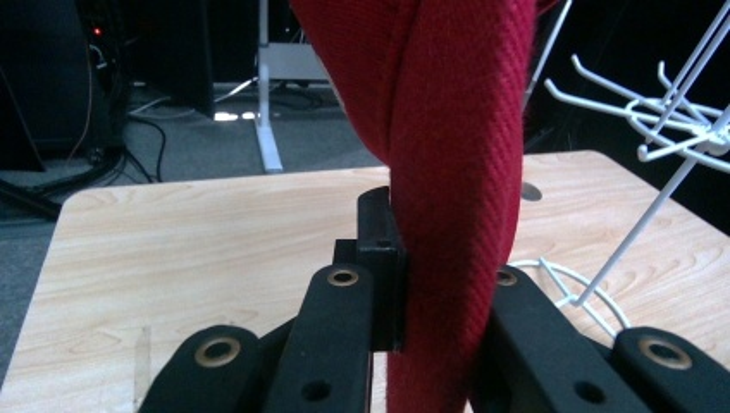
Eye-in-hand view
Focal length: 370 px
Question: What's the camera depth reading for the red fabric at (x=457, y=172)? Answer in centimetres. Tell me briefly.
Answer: About 6.7 centimeters from the camera.

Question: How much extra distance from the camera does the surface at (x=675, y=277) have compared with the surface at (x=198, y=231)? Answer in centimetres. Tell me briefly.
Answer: The surface at (x=675, y=277) is farther by 7.3 centimeters.

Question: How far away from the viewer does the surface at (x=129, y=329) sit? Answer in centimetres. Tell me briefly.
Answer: Its depth is about 27.6 centimeters.

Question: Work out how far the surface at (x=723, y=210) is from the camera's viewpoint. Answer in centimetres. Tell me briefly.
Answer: The camera is 107.8 centimeters from the surface at (x=723, y=210).

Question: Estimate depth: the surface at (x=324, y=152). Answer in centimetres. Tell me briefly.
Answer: Estimated at 160.7 centimeters.

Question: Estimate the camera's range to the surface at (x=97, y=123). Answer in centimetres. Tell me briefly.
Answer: Roughly 121.9 centimeters from the viewpoint.

